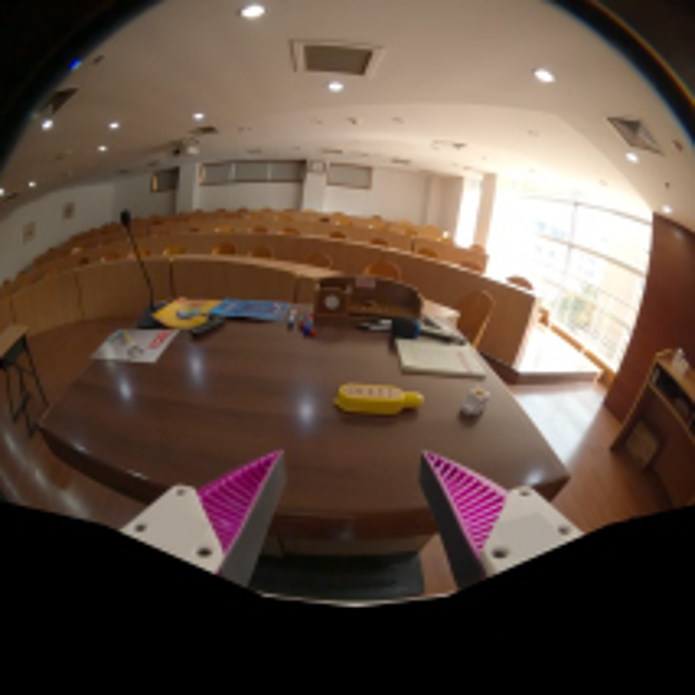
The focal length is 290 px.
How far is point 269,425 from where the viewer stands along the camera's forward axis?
1.708 feet

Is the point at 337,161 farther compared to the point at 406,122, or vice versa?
the point at 337,161

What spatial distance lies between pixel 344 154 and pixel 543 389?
5712 millimetres

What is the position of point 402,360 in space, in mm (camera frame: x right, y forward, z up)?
(154, 785, -36)

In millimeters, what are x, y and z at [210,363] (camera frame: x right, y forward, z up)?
(-356, 682, -42)

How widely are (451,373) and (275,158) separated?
23.490 ft

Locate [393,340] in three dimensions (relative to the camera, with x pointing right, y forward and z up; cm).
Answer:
(14.8, 92.1, 2.2)

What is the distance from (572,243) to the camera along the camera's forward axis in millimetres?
3422

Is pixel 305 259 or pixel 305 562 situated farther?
pixel 305 259

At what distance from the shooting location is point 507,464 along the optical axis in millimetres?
463

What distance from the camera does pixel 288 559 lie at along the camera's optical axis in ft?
3.274

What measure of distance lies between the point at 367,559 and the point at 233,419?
3.363 feet

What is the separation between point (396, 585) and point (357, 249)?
10.469 ft

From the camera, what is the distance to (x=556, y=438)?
1.869 m

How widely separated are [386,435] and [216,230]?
491.7 cm

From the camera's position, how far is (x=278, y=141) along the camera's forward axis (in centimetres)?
392.2

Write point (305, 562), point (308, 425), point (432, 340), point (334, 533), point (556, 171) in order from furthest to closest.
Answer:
point (556, 171), point (305, 562), point (432, 340), point (308, 425), point (334, 533)

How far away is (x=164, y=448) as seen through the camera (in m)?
0.414

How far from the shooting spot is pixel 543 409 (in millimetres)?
2247

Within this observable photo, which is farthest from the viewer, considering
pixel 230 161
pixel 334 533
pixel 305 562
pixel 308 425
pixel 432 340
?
pixel 230 161

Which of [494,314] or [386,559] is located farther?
[494,314]

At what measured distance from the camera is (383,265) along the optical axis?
2.929 metres

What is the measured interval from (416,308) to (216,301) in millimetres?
788
